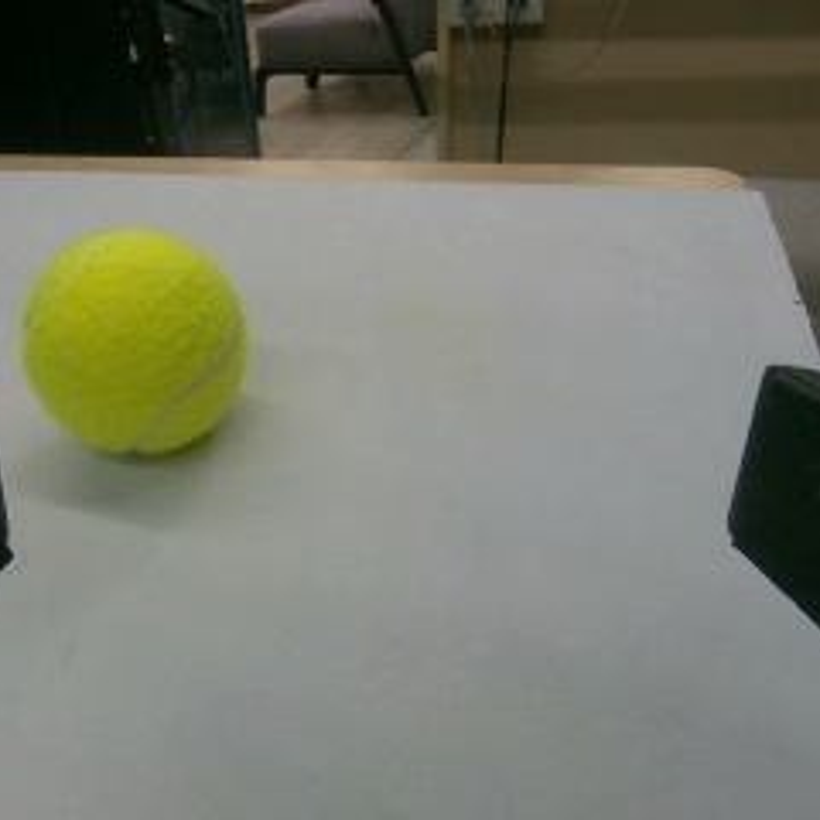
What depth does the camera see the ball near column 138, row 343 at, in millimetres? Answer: Roughly 192 millimetres.
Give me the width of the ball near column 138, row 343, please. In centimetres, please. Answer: Roughly 6.1 centimetres.
